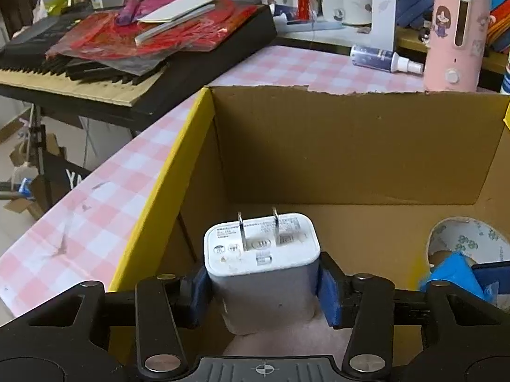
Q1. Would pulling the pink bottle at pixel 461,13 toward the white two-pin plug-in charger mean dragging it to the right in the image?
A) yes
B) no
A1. B)

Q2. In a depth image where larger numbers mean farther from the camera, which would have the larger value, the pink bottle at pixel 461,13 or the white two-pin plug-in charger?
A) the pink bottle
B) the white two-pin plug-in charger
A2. A)

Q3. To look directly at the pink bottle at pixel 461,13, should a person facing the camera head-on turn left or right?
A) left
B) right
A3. A)

